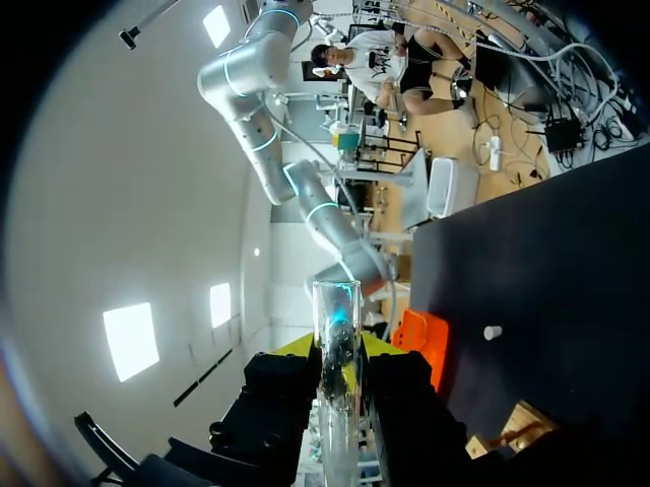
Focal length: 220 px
<question>Next, the distance between the stopper near (493, 331) and the surface at (468, 373). Give it in cm. Just the number.</question>
<answer>13.0</answer>
<question>Next, the distance between the surface at (441, 175) and the surface at (170, 129). Give it in cm. Just the number.</question>
<answer>257.0</answer>
<question>Next, the distance between the surface at (495, 165) and the surface at (452, 234). Give it in cm. Just the number.</question>
<answer>105.5</answer>
<question>Next, the distance between the surface at (451, 121) and the surface at (437, 253). Give it in cm. Just the number.</question>
<answer>172.6</answer>
<question>Can you tell how far the surface at (170, 129) is from the camera? Give it in cm. Just the number.</question>
<answer>142.3</answer>
<question>From the camera, how far is the stopper near (493, 331)? Give it in cm. Just the number.</question>
<answer>24.7</answer>
<question>Does the surface at (451, 121) lie beyond 300 cm of the camera?</question>
<answer>no</answer>
<question>Would the surface at (468, 373) be farther from the viewpoint than the surface at (441, 175)?</question>
<answer>no</answer>
